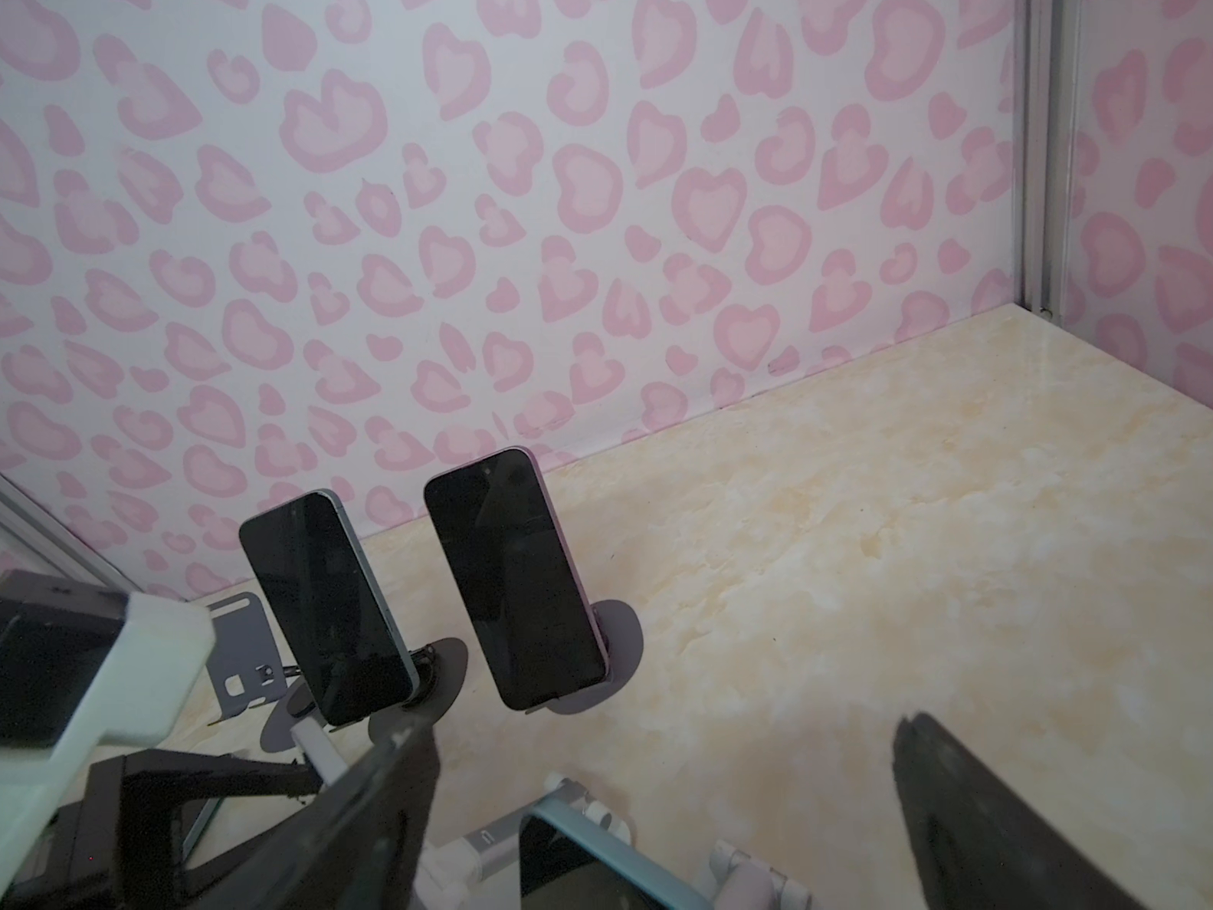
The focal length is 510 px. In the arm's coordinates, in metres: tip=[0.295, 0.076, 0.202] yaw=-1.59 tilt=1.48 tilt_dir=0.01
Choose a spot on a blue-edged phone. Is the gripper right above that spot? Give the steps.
Blue-edged phone: at (581, 869)
Going straight down, the gripper lands: below the image
Offset right in the image: about -0.045 m
Offset up in the image: about 0.009 m
Image right, in the arm's axes = (cos(yaw), sin(yaw)) = (cos(-1.59), sin(-1.59)) = (-0.019, -1.000)
Image up, in the arm's axes = (-sin(yaw), cos(yaw)) = (1.000, -0.019)
Move = offset right * image right + offset up * image up = -0.045 * (-0.019, -1.000) + 0.009 * (1.000, -0.019) = (0.010, 0.045) m
New position = tip + move = (0.295, 0.076) + (0.010, 0.045) = (0.305, 0.121) m
Distance to move = sqrt(0.010^2 + 0.045^2) = 0.046 m
Lined up (within 0.02 m)? 0.046 >= 0.02, so no
